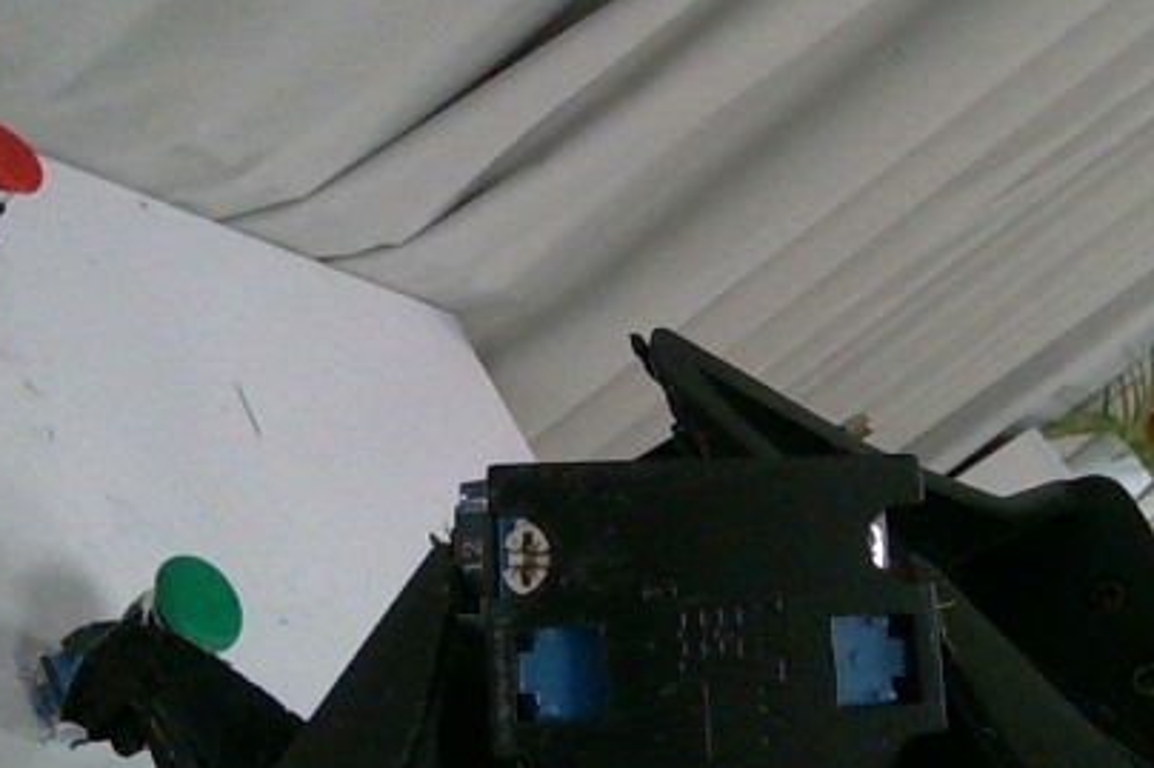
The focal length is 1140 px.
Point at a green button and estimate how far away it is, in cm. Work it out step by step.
Location: (198, 606)
Endpoints: (157, 581), (241, 623)
Apparent span = sqrt((241 - 157)^2 + (623 - 581)^2) = 94 px
Actual span: about 3.5 cm
Depth = focal length * actual span / apparent span = 1140 * 3.5 / 94 = 42.4 cm
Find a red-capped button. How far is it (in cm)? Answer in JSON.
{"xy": [1, 158], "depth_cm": 47.7}
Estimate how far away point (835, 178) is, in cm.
103.5
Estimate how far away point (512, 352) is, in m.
1.127
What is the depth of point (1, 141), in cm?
48.1
